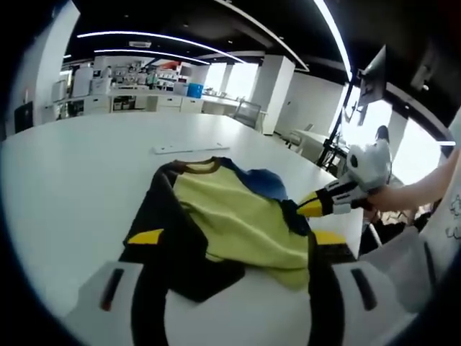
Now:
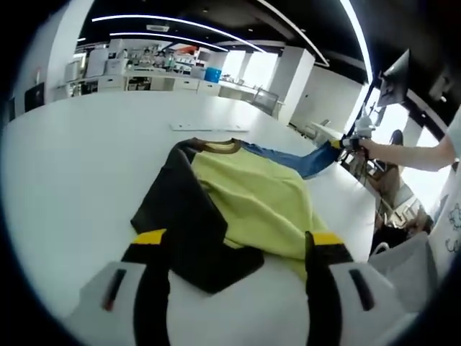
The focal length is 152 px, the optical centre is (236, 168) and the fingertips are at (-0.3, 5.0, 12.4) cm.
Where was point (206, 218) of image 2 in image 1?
[188, 235]
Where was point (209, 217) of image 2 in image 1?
[191, 234]
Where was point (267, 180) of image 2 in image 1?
[246, 197]
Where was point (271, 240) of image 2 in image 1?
[251, 253]
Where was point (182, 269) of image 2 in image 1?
[170, 281]
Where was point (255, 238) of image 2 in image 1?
[235, 252]
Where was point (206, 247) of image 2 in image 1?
[190, 260]
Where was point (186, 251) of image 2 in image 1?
[172, 266]
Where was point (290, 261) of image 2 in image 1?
[273, 271]
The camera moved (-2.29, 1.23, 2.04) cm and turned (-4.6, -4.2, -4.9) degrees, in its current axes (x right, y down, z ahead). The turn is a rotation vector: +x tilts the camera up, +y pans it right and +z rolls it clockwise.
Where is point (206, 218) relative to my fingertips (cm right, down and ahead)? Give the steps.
In image 1: (188, 235)
Lens distortion: too large to triangulate
Estimated depth ≈ 19.4 cm
Right of the camera ≈ -4.1 cm
Down from the camera ≈ 6.7 cm
From the fingertips = (right, down, depth) - fingertips = (-4.1, 6.7, 19.4) - (-0.3, 5.0, 12.4) = (-3.8, 1.7, 7.0) cm
Is that point where the fingertips would close? no
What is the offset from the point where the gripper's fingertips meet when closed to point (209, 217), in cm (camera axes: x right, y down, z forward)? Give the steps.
In image 1: (191, 234)
Lens distortion: too large to triangulate
Estimated depth ≈ 19.6 cm
Right of the camera ≈ -3.6 cm
Down from the camera ≈ 6.6 cm
From the fingertips = (right, down, depth) - fingertips = (-3.6, 6.6, 19.6) - (-0.3, 5.0, 12.4) = (-3.3, 1.6, 7.2) cm
Is that point where the fingertips would close? no
